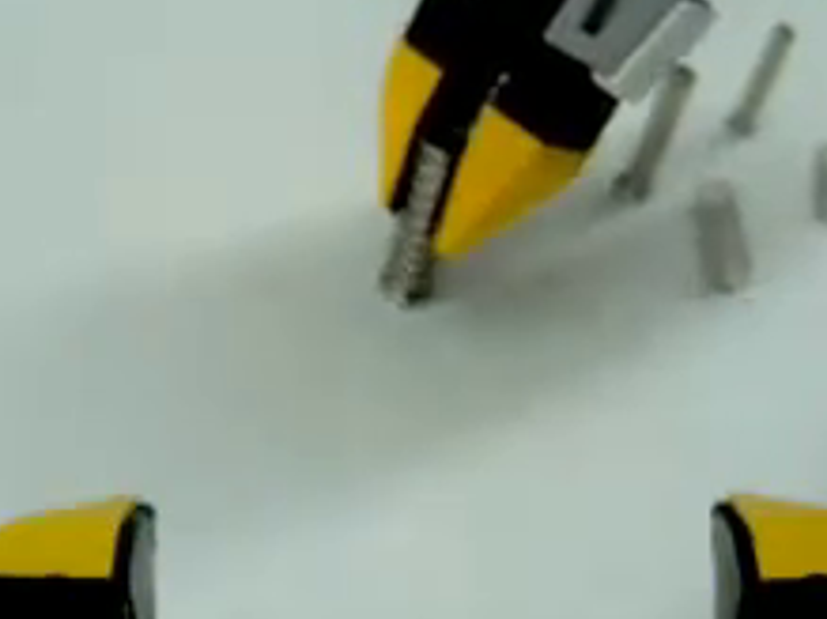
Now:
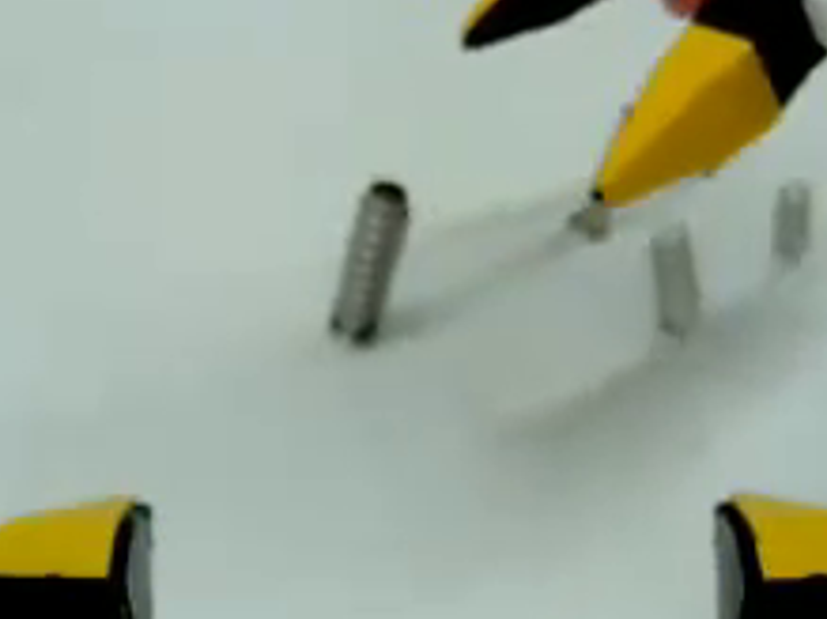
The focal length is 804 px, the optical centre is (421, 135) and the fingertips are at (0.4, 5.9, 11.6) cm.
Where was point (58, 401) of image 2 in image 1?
[73, 378]
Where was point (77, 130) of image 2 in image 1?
[102, 97]
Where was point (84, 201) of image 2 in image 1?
[106, 170]
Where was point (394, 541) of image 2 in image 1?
[425, 513]
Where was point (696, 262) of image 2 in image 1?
[743, 223]
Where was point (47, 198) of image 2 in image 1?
[69, 167]
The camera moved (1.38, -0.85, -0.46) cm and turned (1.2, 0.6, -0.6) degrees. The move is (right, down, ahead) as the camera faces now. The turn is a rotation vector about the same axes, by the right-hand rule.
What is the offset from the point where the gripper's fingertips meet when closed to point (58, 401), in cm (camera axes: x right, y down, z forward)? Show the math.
In image 1: (73, 378)
Lens distortion: too large to triangulate
Estimated depth ≈ 20.3 cm
Right of the camera ≈ -10.3 cm
Down from the camera ≈ 7.6 cm
Offset = (right, down, depth) − fingertips = (-10.3, 7.6, 20.3) − (0.4, 5.9, 11.6) = (-10.7, 1.7, 8.7) cm
Between the fingers? no
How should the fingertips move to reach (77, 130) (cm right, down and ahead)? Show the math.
In image 1: (102, 97)
Lens distortion: too large to triangulate
Estimated depth ≈ 30.1 cm
Right of the camera ≈ -13.8 cm
Down from the camera ≈ -0.2 cm
Offset = (right, down, depth) − fingertips = (-13.8, -0.2, 30.1) − (0.4, 5.9, 11.6) = (-14.2, -6.1, 18.5) cm
Between the fingers? no
